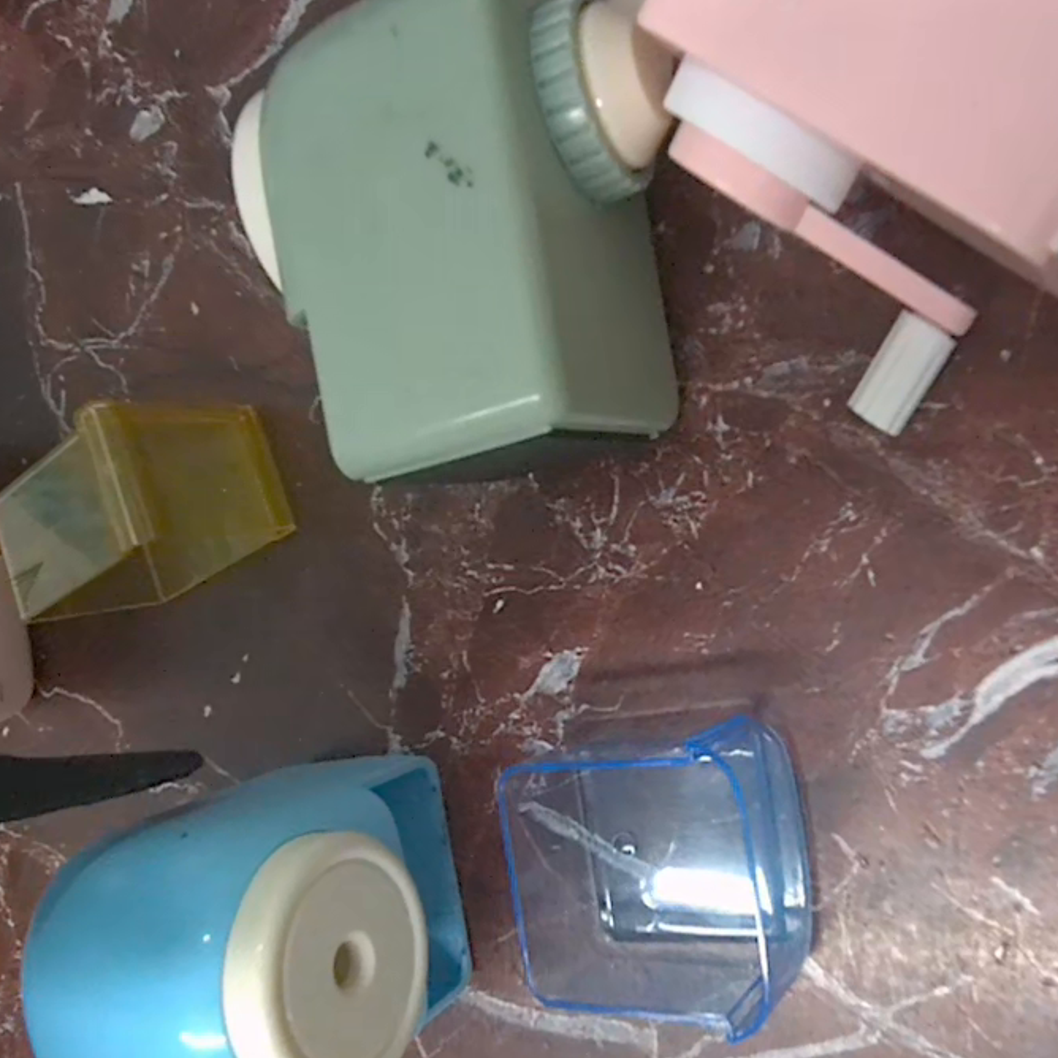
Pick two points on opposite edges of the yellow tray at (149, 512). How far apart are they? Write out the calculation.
Actual size ≈ 6.8 cm
Opposite edges: (1, 537), (276, 462)
Apparent size = √((276 - 1)² + (537 - 462)²) = 285 px
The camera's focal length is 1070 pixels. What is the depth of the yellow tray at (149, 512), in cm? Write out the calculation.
Depth = focal length · actual size / apparent size = 1070 · 6.8 / 285 = 25.5 cm
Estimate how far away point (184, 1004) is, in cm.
19.6
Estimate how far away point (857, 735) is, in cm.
22.1
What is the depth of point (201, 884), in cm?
20.3
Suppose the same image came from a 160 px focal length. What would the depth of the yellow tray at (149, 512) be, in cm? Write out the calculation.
Depth = focal length · actual size / apparent size = 160 · 6.8 / 285 = 3.8 cm
